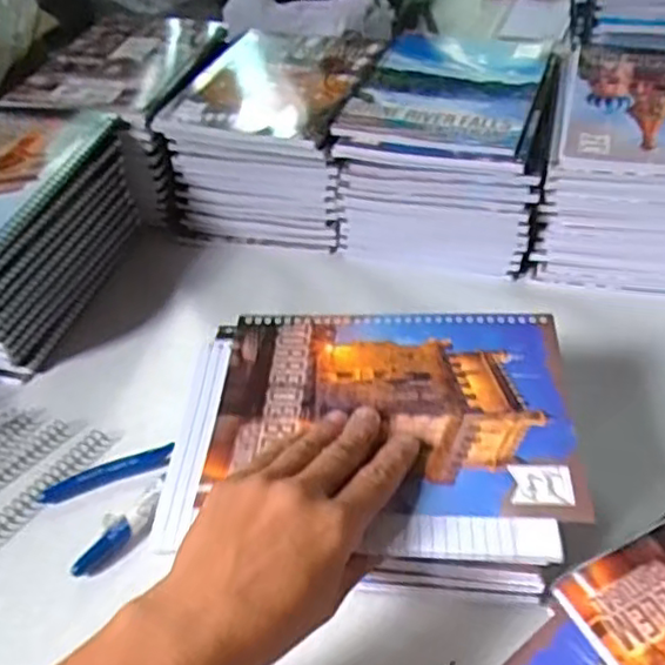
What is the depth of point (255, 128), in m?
0.638
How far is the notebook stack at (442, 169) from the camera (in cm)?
65.4
